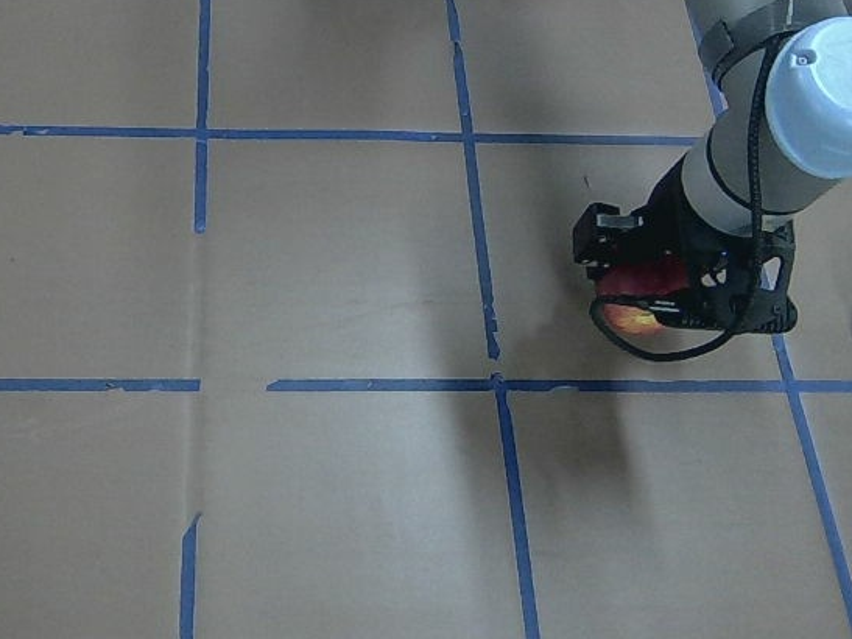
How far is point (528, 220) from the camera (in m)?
0.943
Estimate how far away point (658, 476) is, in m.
0.832
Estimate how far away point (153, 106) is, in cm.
98.6
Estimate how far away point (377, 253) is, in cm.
91.6
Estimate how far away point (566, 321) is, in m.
0.897
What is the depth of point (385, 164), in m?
0.963
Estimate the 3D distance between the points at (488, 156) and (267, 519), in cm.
38.4
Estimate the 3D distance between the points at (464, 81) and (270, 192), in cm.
22.0
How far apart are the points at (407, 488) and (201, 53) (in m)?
0.441
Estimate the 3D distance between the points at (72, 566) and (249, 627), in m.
0.134
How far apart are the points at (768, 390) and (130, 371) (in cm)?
51.1
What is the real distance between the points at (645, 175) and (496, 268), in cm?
17.5
